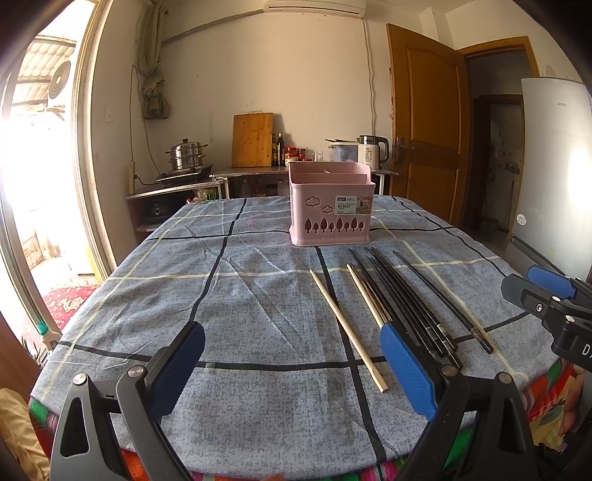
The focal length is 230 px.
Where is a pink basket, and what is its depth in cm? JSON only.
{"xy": [329, 194], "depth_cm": 36.2}
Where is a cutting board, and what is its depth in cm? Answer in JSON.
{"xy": [254, 129], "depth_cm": 150.7}
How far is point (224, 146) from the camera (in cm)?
159.4
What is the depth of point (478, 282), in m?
0.276
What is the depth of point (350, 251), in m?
0.368
